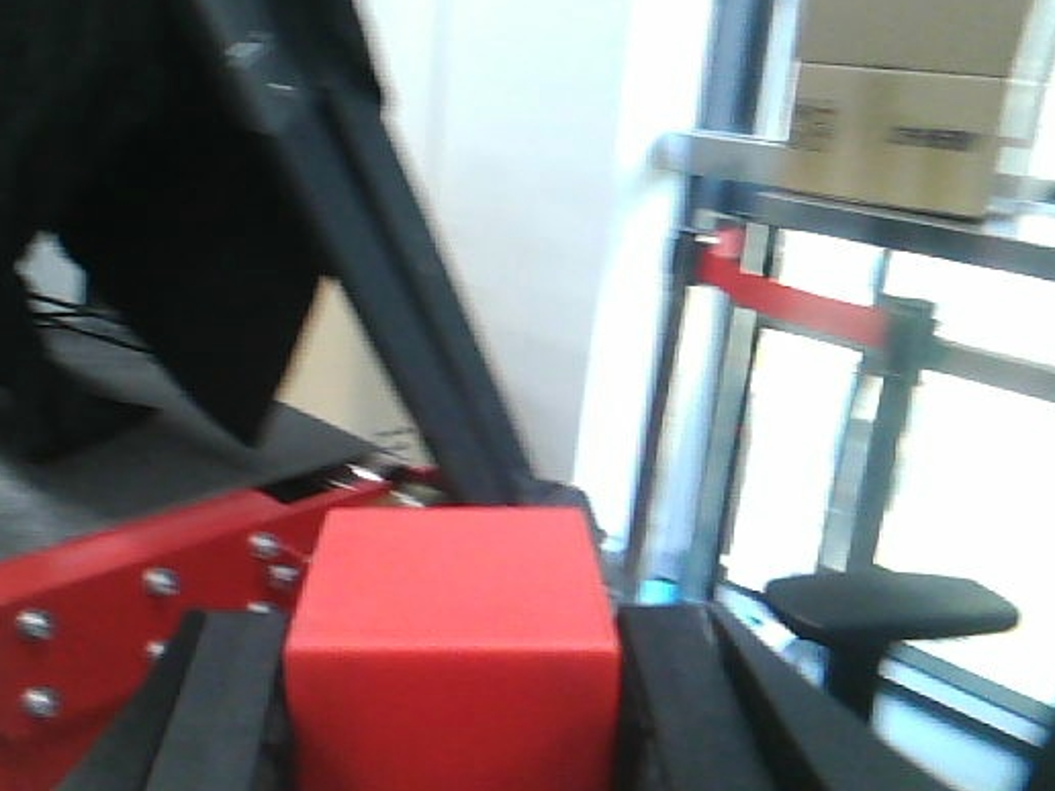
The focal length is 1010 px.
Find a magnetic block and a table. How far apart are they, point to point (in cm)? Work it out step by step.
Magnetic block: pixel (454, 708), depth ~ 9.4 cm
Table: pixel (93, 618), depth ~ 59.4 cm
Difference in the image plane ~ 22.8 cm
Depth difference = 59.4 - 9.4 = 50.0 cm
Straight-line distance = sqrt(difference in the image plane**2 + depth difference**2) = sqrt(22.8**2 + 50.0**2) = 55.0 cm
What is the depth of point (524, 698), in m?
0.09
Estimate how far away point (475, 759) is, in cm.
9.6
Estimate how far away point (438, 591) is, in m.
0.10
